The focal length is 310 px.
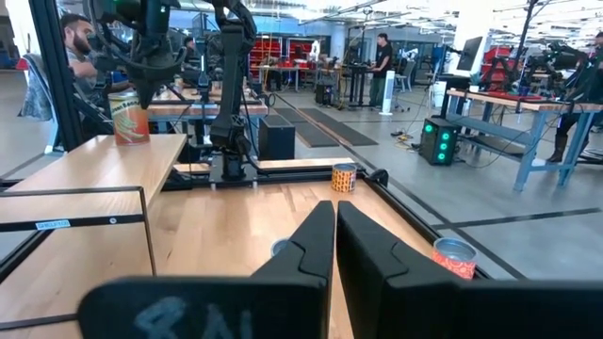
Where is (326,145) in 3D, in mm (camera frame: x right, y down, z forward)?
(334, -283, 3936)

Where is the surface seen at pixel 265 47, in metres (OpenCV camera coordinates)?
(-0.592, -2.018, 5.124)

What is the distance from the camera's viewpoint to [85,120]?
729mm

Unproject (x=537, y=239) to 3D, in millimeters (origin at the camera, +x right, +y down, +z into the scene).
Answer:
(1745, 532, 2222)

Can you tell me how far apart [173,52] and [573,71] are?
3.783 m

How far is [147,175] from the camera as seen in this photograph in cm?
48.2

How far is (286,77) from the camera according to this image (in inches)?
217.43

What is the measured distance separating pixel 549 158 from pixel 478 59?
1455 mm

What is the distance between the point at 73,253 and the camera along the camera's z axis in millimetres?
526

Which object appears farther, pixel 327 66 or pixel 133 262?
pixel 327 66

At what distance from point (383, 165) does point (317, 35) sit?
2765 mm

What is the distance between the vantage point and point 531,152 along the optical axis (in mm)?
2988

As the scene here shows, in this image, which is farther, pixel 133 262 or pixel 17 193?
pixel 133 262

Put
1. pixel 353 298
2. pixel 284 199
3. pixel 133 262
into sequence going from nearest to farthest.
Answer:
pixel 353 298 → pixel 133 262 → pixel 284 199

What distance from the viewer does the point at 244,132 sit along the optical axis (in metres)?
0.790

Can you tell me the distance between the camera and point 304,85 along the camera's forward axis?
5.612 metres

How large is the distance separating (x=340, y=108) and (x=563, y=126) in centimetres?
323.1

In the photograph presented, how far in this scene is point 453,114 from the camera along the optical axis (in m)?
3.920

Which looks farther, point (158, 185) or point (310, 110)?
point (310, 110)

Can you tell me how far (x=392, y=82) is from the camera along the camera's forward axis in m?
5.159

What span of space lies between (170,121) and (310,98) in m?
4.119

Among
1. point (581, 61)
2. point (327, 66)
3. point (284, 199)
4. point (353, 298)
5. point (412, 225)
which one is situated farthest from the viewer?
point (327, 66)

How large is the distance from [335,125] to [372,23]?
1.795m
